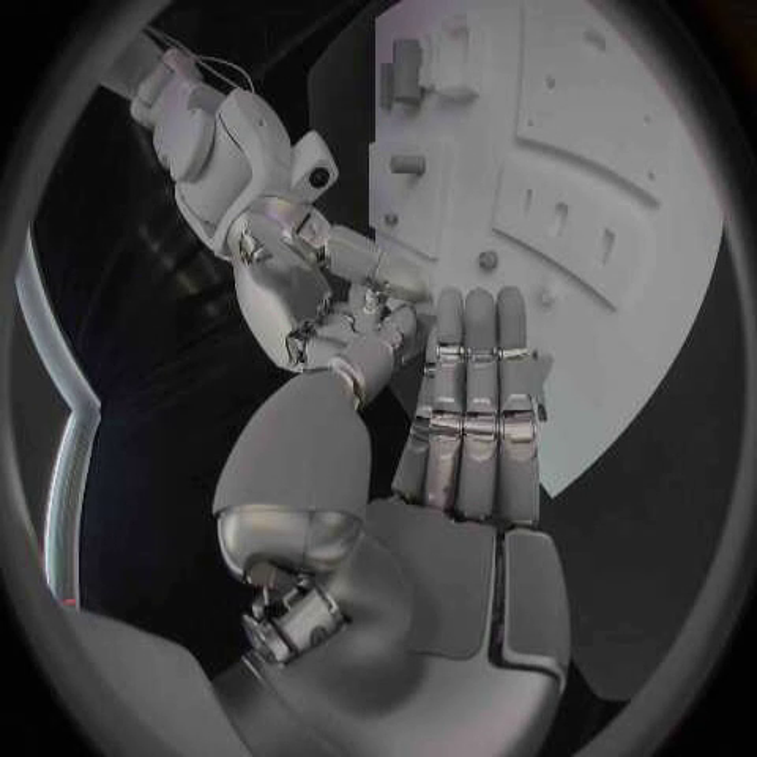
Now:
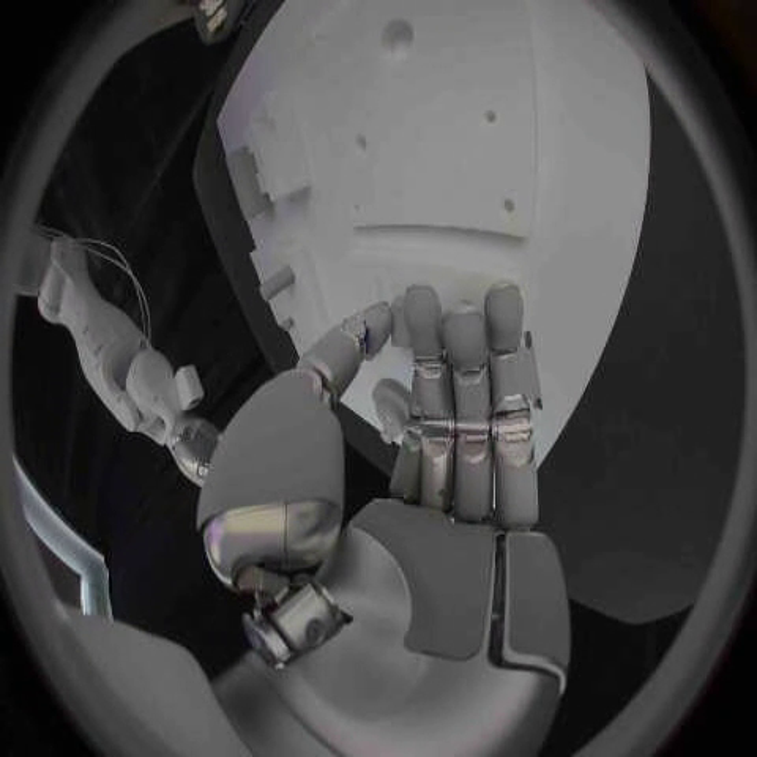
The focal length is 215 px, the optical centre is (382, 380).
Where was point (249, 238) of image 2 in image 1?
[371, 129]
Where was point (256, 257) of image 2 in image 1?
[377, 146]
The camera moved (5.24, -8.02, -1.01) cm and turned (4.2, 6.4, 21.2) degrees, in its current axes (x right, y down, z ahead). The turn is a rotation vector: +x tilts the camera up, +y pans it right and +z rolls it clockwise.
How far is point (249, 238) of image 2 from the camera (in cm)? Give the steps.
Same point in image 1: (371, 129)
Lens distortion: too large to triangulate
Estimated depth ≈ 27.3 cm
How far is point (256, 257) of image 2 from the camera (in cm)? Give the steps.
Same point in image 1: (377, 146)
Lens distortion: too large to triangulate
Estimated depth ≈ 24.8 cm
